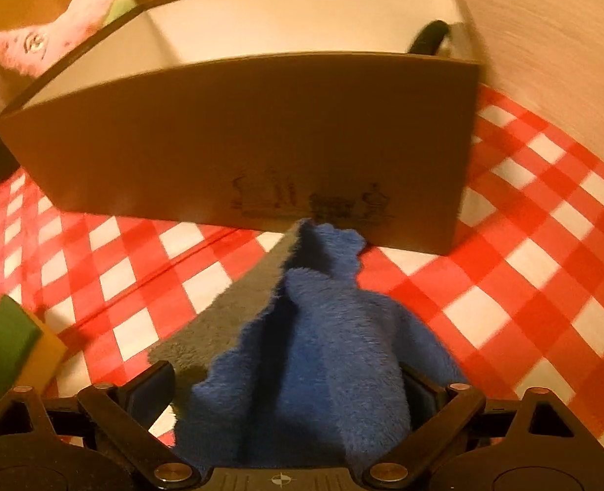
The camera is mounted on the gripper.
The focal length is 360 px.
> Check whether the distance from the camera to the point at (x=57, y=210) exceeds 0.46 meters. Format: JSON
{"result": false}
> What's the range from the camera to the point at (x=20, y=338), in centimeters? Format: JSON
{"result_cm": 17.2}
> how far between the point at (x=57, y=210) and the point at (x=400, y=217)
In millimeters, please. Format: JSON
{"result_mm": 312}
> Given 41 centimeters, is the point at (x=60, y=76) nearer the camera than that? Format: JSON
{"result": true}
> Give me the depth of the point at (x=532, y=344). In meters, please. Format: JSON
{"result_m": 0.158}
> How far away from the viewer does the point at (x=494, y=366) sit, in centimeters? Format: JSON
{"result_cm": 15.6}
